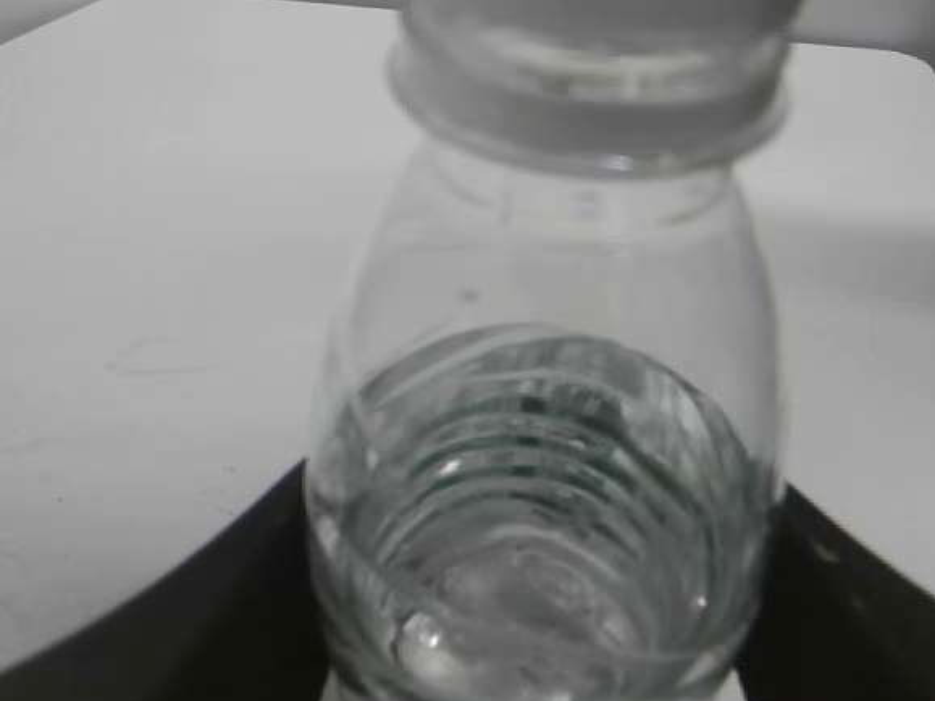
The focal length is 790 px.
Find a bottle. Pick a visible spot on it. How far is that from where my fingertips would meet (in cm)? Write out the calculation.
Where the fingertips would meet: pixel (531, 516), depth ≈ 12.0 cm
Bottle: pixel (590, 268), depth ≈ 29.9 cm
Ahead = object depth - fingertip depth = 29.9 - 12.0 = 17.9 cm
Right of the fingertips ≈ 2.5 cm
Down from the fingertips ≈ -4.6 cm
Total distance = √(ahead² + right² + down²) = √(17.9² + 2.5² + (-4.6)²) = 18.6 cm
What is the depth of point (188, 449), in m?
0.218
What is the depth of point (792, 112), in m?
0.406
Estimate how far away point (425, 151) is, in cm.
36.9
